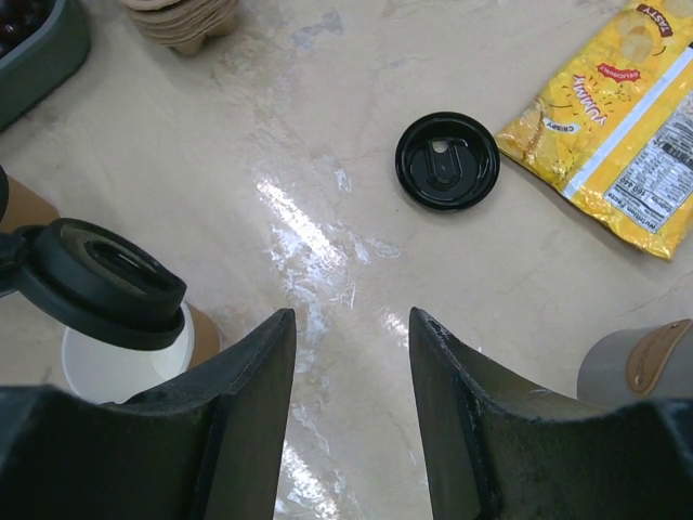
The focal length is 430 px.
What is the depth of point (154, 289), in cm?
21.5
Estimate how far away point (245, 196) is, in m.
0.394
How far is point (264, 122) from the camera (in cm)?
41.1
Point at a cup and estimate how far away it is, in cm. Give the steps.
Location: (104, 373)
Edges: (63, 372), (221, 339)
Size in pixels = √((221 − 63)² + (372 − 339)²) = 161 px
Actual size ≈ 10.8 cm
Depth = focal length × actual size / size in pixels = 430 × 10.8 / 161 = 28.8 cm
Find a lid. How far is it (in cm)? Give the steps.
Location: (448, 157)
Edges: (396, 161), (499, 161)
Size in pixels = 499 − 396 = 103 px
Actual size ≈ 8.8 cm
Depth = focal length × actual size / size in pixels = 430 × 8.8 / 103 = 36.7 cm
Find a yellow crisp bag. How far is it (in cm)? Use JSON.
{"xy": [604, 134], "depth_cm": 36.1}
